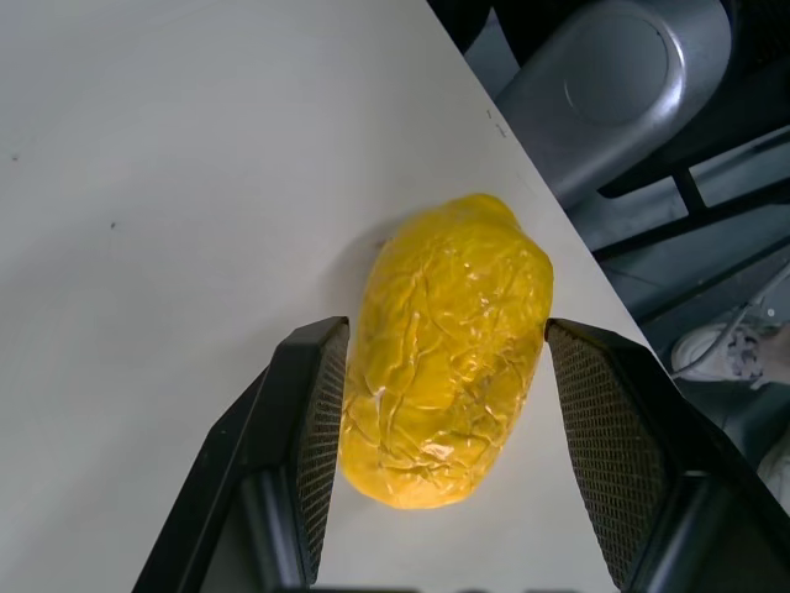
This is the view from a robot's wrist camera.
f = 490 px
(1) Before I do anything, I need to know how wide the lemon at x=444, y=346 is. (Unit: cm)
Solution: approx. 4.1cm
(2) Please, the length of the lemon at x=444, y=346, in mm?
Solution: approx. 73mm
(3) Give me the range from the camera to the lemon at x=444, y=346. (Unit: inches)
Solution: approx. 3.9in
